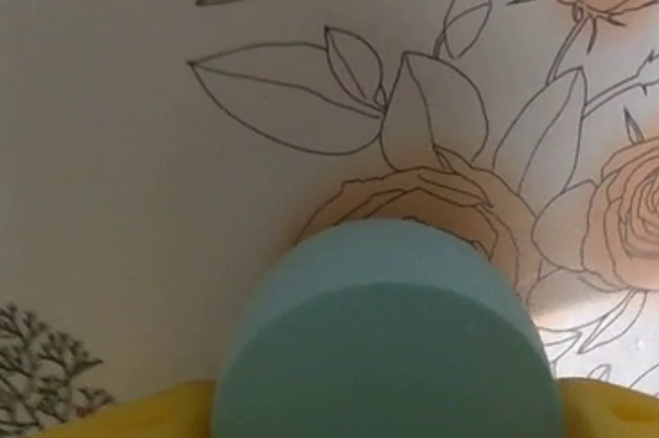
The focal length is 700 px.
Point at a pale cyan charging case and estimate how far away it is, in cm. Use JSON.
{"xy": [390, 413], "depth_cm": 7.3}
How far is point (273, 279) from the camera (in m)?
0.087
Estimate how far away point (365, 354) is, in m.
0.073
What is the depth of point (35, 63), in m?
0.084
